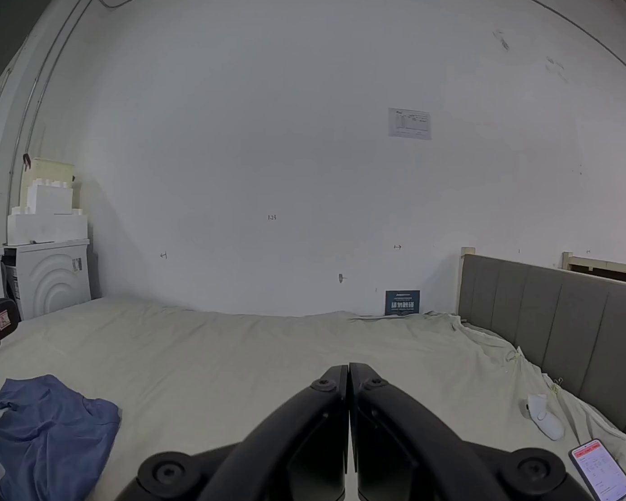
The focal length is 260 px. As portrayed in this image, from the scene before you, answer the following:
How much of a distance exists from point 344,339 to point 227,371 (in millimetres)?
433

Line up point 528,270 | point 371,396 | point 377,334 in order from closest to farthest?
1. point 371,396
2. point 528,270
3. point 377,334

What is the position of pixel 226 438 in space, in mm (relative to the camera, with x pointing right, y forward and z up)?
(-184, 401, -360)

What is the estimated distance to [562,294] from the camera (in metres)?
0.425

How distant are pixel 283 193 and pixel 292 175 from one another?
3.77 inches

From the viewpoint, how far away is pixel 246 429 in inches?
16.88

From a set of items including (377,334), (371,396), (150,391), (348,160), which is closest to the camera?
(371,396)

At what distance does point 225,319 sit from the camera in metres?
1.104

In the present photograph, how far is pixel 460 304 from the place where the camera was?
104.8cm

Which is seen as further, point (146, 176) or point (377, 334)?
point (146, 176)

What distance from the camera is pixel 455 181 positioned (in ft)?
3.745

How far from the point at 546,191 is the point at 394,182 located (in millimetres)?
1007

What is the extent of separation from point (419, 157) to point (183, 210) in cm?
125.9

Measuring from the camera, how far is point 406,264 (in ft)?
3.919

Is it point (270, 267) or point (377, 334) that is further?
point (270, 267)

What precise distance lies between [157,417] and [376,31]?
6.242 feet

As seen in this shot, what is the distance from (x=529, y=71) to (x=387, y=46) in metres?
1.040

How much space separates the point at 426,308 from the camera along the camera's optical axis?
47.11 inches

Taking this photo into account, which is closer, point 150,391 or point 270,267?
point 150,391

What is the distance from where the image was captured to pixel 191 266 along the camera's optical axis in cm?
129.7

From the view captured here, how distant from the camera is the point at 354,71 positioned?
114.7 cm

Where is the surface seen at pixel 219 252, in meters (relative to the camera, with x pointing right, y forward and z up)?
(-0.485, 1.276, -0.007)

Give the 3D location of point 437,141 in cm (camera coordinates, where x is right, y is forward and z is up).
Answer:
(62.2, 113.6, 56.8)
